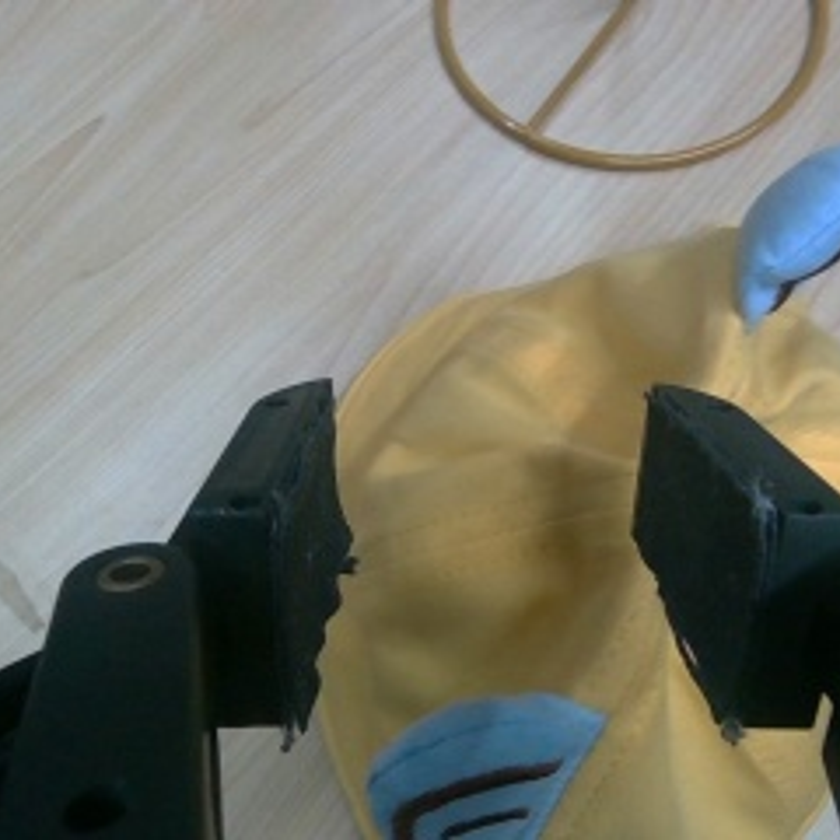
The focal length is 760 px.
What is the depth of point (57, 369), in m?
0.292
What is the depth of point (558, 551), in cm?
15.8
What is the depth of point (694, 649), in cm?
8.8
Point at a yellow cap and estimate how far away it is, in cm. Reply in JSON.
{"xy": [498, 593], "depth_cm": 16.2}
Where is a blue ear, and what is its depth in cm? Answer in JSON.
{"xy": [813, 211], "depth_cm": 13.2}
